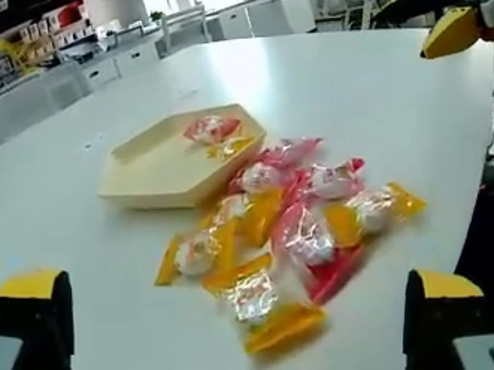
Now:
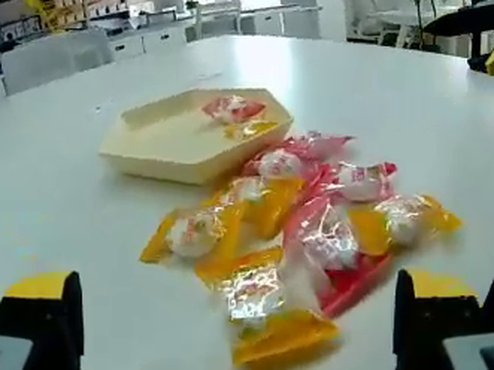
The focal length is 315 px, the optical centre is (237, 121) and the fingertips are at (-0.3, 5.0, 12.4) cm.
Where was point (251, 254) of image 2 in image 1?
[246, 263]
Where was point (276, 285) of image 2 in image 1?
[270, 286]
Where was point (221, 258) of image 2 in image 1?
[222, 271]
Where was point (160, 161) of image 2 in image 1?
[155, 195]
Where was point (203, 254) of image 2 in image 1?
[206, 270]
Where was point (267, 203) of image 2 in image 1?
[253, 216]
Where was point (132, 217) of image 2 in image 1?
[139, 248]
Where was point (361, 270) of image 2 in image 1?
[338, 262]
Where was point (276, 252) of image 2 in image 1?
[266, 259]
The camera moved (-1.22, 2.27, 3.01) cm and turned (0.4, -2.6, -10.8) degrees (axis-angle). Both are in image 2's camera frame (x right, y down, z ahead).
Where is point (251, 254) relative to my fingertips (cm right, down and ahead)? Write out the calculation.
In image 1: (246, 263)
Lens distortion: too large to triangulate
Depth ≈ 16.6 cm
Right of the camera ≈ 0.8 cm
Down from the camera ≈ 7.5 cm
From the fingertips = (right, down, depth) − fingertips = (0.8, 7.5, 16.6) − (-0.3, 5.0, 12.4) = (1.1, 2.5, 4.2) cm
Is that point where the fingertips would close? no
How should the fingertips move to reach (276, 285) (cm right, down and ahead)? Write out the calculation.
In image 1: (270, 286)
Lens distortion: too large to triangulate
Depth ≈ 14.1 cm
Right of the camera ≈ 1.9 cm
Down from the camera ≈ 8.2 cm
From the fingertips = (right, down, depth) − fingertips = (1.9, 8.2, 14.1) − (-0.3, 5.0, 12.4) = (2.2, 3.2, 1.7) cm
Is that point where the fingertips would close? no
